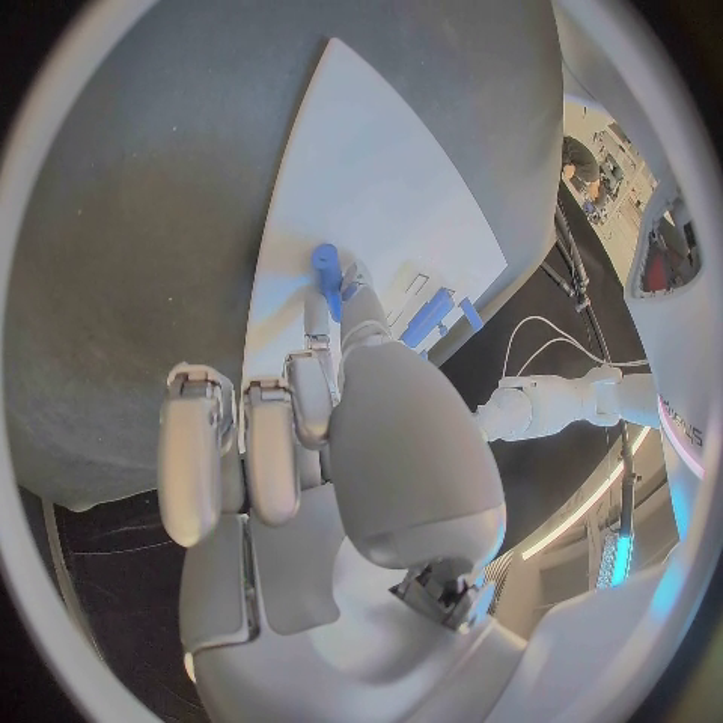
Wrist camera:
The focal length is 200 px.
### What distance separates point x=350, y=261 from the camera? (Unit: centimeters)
12.3 cm

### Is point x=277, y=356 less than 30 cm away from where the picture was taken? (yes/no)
yes

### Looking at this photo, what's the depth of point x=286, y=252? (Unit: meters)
0.095 m

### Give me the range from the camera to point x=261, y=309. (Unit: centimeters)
11.4 cm

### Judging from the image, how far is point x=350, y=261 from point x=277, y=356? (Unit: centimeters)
8.4 cm

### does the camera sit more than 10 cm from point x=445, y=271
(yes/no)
yes

